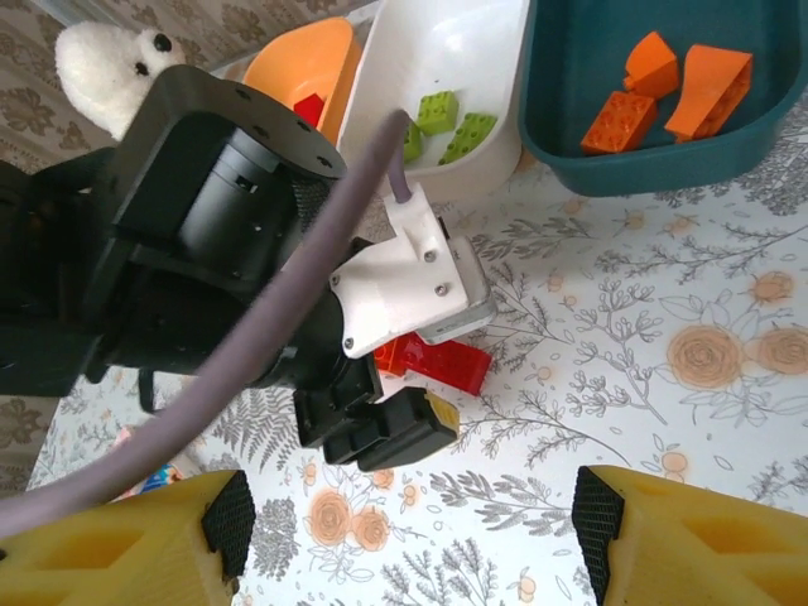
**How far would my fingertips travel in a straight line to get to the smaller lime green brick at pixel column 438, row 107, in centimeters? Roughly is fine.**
42

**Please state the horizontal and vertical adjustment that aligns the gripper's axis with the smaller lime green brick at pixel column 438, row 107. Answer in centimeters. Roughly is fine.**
right 3, then up 4

